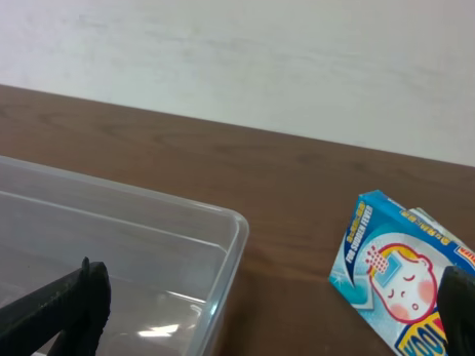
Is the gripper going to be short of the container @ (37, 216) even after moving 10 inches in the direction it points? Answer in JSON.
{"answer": false}
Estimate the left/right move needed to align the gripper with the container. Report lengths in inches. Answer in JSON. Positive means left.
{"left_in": 8.1}
